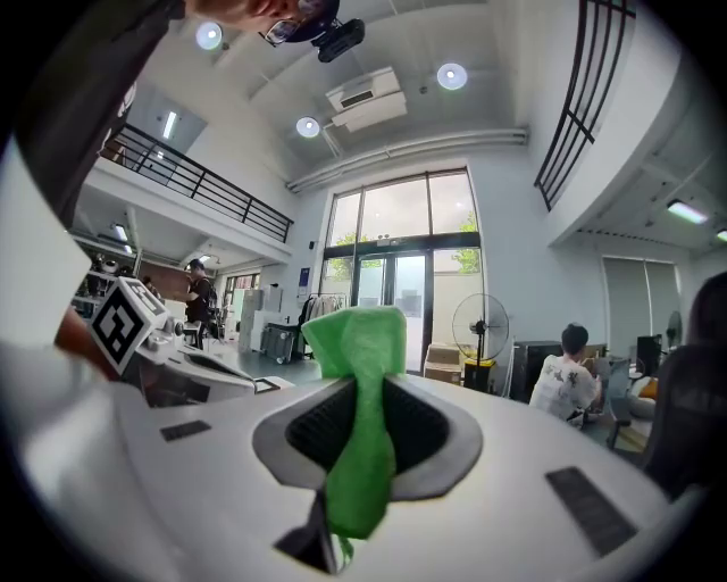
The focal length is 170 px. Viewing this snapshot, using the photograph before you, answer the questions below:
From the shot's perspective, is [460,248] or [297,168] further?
[297,168]

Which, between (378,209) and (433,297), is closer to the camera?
(433,297)

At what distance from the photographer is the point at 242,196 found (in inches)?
125.99

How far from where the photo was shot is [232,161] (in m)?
2.788

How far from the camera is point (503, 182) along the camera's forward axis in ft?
8.221

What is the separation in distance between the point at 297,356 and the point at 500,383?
388.3 centimetres

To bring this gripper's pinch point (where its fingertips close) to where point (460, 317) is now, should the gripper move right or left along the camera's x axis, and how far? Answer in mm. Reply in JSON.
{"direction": "right", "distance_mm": 1520}

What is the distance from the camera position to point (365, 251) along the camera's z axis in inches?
147.83

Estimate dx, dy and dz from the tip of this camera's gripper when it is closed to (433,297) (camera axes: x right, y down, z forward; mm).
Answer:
(1155, 102, 2904)

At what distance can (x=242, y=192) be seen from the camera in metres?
3.138

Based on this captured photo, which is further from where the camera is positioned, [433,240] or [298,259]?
[298,259]

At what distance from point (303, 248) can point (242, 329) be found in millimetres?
2785

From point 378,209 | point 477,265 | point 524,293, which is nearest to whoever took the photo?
point 524,293

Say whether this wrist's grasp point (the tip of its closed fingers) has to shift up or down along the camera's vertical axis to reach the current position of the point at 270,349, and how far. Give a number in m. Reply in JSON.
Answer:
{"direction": "down", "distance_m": 1.290}

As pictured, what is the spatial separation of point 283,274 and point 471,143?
5560 mm

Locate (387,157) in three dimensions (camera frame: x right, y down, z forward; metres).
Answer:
(0.409, -3.072, 3.418)

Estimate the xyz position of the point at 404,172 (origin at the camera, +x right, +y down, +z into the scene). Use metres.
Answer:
(0.829, -2.798, 3.605)

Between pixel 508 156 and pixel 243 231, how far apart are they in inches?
233.35

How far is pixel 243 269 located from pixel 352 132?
5.463m

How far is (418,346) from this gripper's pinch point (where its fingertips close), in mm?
3159

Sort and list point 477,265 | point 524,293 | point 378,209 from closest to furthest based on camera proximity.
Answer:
point 524,293, point 477,265, point 378,209

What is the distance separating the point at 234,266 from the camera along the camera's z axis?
17.519ft

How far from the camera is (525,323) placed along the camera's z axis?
2063 millimetres

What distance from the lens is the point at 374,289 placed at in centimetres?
352.9

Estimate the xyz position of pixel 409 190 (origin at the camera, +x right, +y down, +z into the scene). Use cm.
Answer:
(91.5, -230.4, 363.5)

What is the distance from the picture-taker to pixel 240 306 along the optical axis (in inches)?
202.01

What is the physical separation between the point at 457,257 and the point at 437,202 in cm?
130.1
